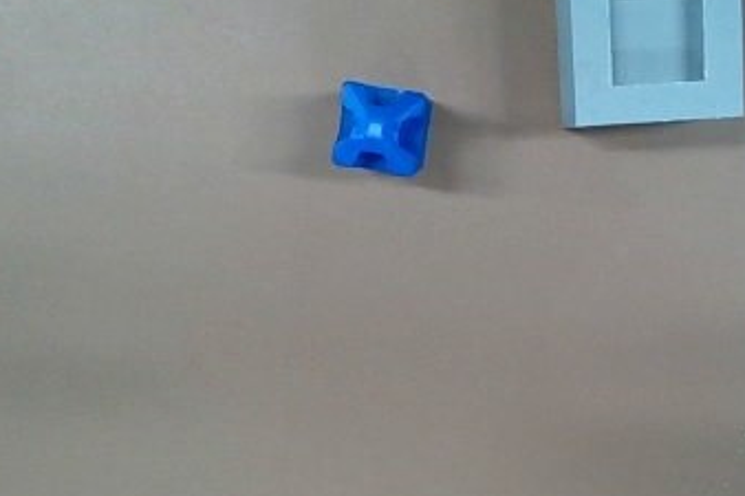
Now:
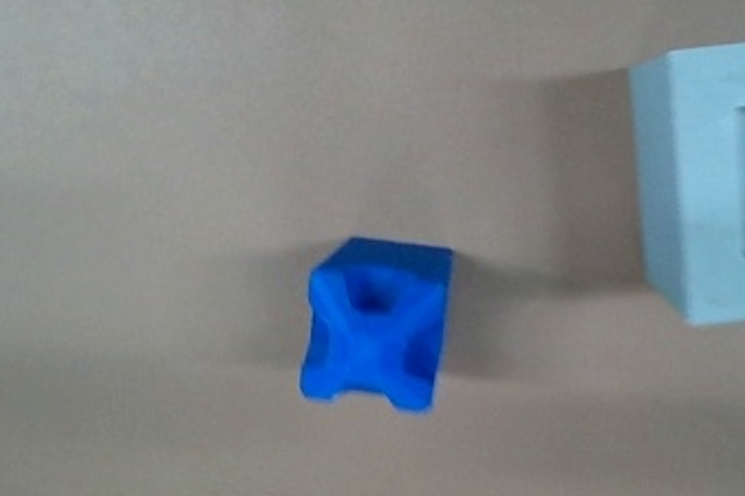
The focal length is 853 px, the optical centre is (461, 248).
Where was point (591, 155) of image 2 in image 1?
[527, 40]
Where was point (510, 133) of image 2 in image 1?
[473, 23]
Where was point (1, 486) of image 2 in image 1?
[111, 257]
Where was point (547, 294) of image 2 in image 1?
[495, 133]
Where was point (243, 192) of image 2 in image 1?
[292, 56]
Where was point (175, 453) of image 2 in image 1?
[235, 237]
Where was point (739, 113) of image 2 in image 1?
out of view
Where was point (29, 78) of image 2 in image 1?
out of view
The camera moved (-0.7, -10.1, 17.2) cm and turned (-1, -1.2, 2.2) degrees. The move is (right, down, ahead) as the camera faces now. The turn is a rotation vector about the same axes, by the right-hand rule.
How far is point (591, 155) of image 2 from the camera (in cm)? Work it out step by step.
Same point in image 1: (527, 40)
Lens distortion: small
With the camera's turn undone = (527, 40) rotated by (1, 1.2, -2.2) degrees = (537, 21)
Shift in y = 21 − 155 = -134 px
Pixels from centre = 21 − 248 = -227 px
Depth = (focal length × move down − pixels from centre × move ahead) / shift = (853 × (-10.1) − (-227) × 17.2) / (-134) = (-8615.3 − (-3904.4)) / (-134) = -4710.9 / (-134) = 35.2 cm
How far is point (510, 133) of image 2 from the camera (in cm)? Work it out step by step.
Same point in image 1: (473, 23)
Lens distortion: small
With the camera's turn undone = (473, 23) rotated by (1, 1.2, -2.2) degrees = (482, 6)
Shift in y = 6 − 133 = -127 px
Pixels from centre = 6 − 248 = -242 px
Depth = (focal length × move down − pixels from centre × move ahead) / shift = (853 × (-10.1) − (-242) × 17.2) / (-127) = (-8615.3 − (-4162.4)) / (-127) = -4452.9 / (-127) = 35.1 cm
